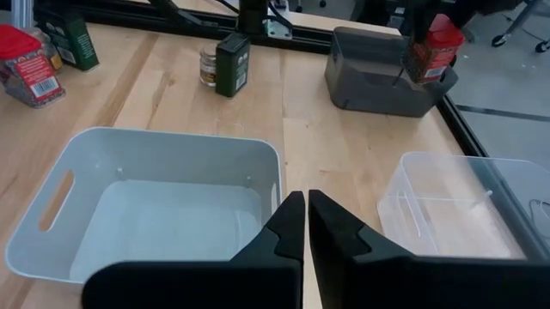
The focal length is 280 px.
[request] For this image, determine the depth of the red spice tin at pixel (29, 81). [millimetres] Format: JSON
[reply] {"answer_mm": 341}
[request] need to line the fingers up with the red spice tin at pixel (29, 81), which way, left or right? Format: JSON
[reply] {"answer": "left"}
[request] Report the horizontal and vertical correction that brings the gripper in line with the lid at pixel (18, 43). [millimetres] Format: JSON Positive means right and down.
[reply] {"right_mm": -317, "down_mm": -66}
